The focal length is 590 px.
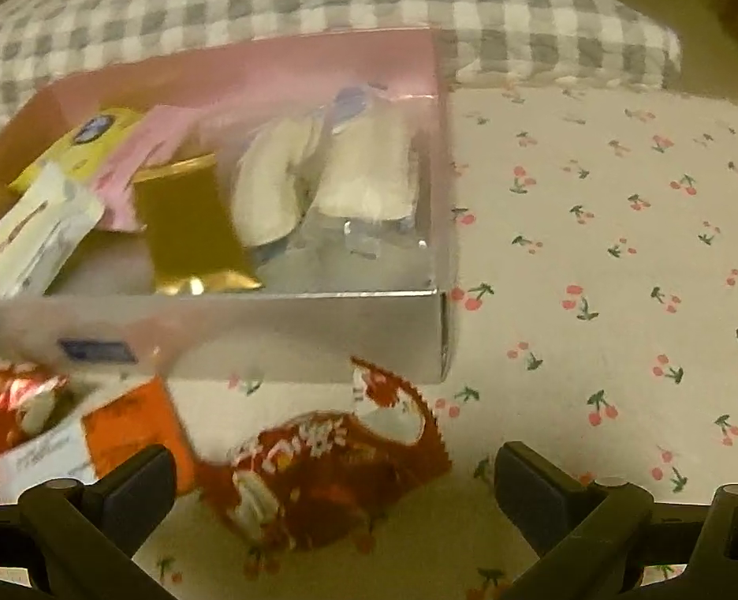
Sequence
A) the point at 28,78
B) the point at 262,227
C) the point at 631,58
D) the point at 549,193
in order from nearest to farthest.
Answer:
1. the point at 262,227
2. the point at 549,193
3. the point at 631,58
4. the point at 28,78

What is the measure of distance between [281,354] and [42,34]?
338 millimetres

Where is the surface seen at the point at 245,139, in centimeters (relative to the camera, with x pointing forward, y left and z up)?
(31.0, 6.7, 8.8)

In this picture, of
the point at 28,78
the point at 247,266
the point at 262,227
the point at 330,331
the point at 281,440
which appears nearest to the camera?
the point at 281,440

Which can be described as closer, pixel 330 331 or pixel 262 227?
pixel 330 331

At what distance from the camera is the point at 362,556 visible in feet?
0.53

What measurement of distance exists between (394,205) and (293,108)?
0.13 meters

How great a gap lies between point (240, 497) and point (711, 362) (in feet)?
0.55

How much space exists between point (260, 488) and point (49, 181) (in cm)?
20.9

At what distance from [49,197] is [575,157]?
26.5 cm

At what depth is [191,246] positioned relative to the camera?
220 mm

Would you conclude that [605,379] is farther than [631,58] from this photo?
No

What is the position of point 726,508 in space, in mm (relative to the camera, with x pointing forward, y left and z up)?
(77, -57, -32)

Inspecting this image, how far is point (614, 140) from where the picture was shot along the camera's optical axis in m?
0.28

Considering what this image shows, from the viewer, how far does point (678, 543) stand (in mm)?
78

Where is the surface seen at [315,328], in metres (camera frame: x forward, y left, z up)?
(0.181, 0.016, -0.009)

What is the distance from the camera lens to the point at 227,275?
0.21 meters

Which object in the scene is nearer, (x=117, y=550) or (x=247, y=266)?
(x=117, y=550)

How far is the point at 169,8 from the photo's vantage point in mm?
342

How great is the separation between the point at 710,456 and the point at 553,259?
0.10 meters

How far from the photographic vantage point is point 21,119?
306 millimetres

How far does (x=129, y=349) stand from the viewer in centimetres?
19.9

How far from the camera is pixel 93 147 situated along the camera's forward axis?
29.5cm
